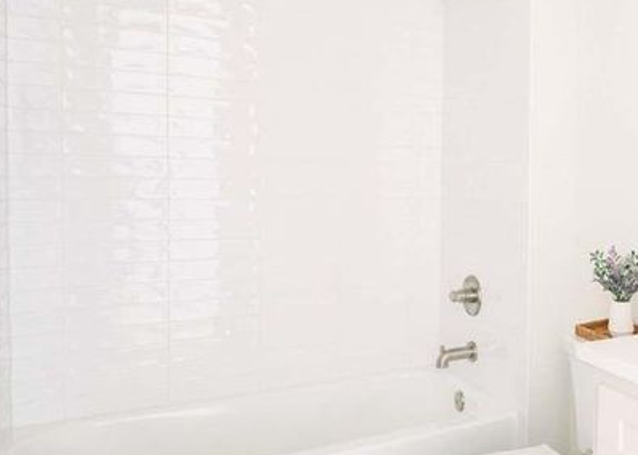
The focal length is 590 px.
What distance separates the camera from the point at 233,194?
232 centimetres

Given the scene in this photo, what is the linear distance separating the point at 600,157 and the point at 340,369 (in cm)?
130

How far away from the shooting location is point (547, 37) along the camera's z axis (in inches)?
76.2

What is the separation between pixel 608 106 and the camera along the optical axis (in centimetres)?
183

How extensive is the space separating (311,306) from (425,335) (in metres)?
0.52

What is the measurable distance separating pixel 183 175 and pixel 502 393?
1.38 meters

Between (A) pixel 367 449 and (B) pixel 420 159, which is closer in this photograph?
(A) pixel 367 449

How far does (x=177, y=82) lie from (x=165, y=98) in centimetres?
7

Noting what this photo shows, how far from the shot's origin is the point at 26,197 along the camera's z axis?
214 centimetres

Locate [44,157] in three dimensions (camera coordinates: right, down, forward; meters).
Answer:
(-0.84, -0.22, 2.16)

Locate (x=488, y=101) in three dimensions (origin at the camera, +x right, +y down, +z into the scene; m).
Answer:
(0.64, -0.47, 2.17)

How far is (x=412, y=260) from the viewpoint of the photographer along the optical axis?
251 cm

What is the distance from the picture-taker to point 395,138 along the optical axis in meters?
2.48

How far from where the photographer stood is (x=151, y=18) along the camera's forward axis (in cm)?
224

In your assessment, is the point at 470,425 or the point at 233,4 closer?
the point at 470,425

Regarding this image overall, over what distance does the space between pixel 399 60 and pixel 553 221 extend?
97 cm

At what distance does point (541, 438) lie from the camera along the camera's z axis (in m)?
1.93

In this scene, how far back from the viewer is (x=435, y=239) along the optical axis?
2530mm

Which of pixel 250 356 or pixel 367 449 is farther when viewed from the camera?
pixel 250 356

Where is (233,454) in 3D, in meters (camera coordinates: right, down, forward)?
(-0.29, 0.83, 2.23)

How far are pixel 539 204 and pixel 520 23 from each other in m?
0.63
